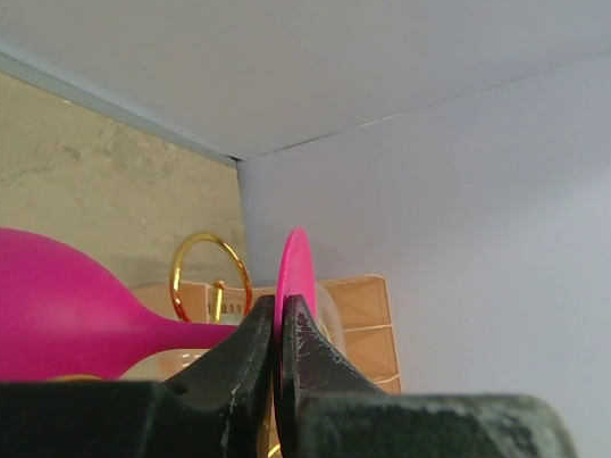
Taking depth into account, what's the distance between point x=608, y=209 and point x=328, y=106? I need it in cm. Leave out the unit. 49.3
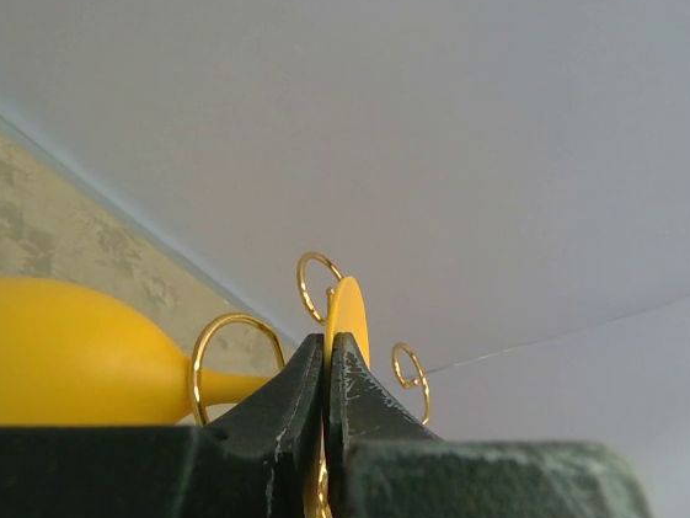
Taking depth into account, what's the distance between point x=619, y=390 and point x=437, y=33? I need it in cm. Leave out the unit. 67.0
